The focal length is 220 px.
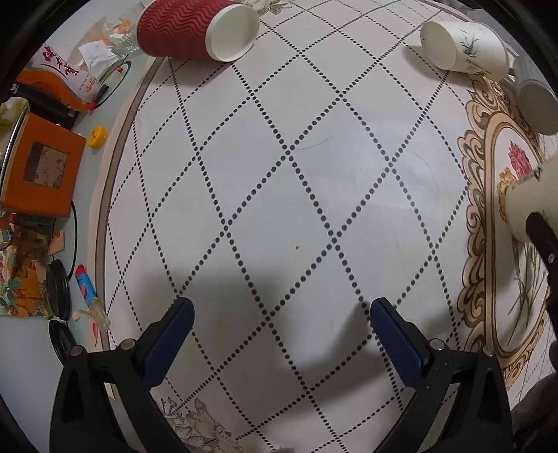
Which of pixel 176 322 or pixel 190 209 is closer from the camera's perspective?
pixel 176 322

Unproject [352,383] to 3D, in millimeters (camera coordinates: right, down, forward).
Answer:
(51, 104, 119)

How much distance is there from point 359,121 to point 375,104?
0.025 metres

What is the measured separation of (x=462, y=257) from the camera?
0.115m

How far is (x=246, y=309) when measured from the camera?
135 mm

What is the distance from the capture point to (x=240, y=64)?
15.4cm

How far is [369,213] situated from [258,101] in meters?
0.122

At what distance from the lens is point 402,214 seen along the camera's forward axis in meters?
0.125

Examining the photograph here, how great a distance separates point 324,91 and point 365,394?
9.24 inches

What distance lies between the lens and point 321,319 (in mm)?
127

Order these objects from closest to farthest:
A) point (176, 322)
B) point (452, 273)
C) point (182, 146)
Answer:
point (176, 322), point (452, 273), point (182, 146)

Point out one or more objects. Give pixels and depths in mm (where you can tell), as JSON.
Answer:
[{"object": "round table", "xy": [104, 208], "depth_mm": 166}, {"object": "orange box", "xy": [38, 167]}, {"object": "yellow cap", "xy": [96, 137]}]

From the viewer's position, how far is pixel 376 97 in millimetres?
133

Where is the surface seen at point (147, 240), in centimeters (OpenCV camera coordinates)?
(-11.0, 0.4, 15.2)

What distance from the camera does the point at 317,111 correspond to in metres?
0.139

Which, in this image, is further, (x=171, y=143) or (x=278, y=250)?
(x=171, y=143)

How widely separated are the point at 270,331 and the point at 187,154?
0.147 metres

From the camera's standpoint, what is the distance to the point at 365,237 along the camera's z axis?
0.128m
